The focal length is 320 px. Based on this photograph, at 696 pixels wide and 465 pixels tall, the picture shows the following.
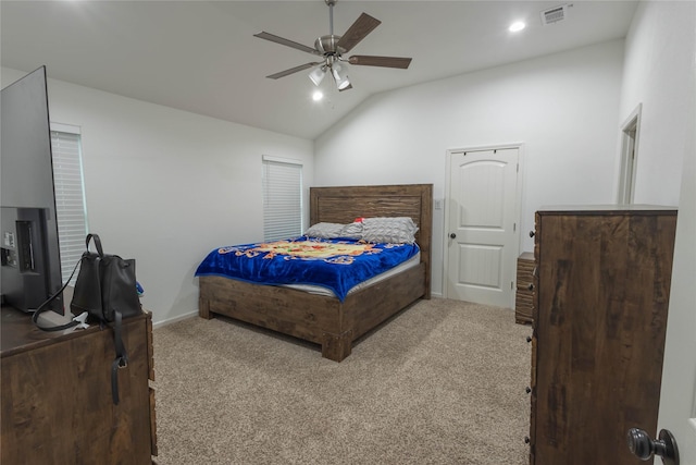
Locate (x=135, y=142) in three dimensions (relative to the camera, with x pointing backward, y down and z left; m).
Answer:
(-3.20, -0.89, 2.11)

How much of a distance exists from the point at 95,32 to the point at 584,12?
395 centimetres

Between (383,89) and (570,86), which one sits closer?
(570,86)

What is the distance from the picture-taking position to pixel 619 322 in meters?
1.20

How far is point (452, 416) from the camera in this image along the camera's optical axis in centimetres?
200

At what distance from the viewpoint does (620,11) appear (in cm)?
274

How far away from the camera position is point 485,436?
1841 mm

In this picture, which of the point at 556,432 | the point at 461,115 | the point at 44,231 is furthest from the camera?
the point at 461,115

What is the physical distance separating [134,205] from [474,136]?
154 inches

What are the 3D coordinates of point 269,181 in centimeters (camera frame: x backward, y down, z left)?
(-464, -74, 113)

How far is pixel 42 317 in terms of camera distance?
3.79ft

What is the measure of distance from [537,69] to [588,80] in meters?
0.52

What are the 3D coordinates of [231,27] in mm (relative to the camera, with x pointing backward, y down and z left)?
(-2719, -1722, 984)

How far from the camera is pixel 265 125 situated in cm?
443

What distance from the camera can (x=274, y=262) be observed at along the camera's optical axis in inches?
122

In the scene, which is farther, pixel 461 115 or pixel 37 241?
pixel 461 115

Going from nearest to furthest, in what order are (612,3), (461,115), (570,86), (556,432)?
(556,432) → (612,3) → (570,86) → (461,115)

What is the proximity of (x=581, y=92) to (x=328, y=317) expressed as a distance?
11.5 feet

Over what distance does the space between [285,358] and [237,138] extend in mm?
2826

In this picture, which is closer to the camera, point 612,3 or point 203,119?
point 612,3

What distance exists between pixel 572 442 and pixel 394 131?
13.2 ft

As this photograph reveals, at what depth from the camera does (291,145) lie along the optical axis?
4.96 meters

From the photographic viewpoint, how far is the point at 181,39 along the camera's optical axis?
2672mm
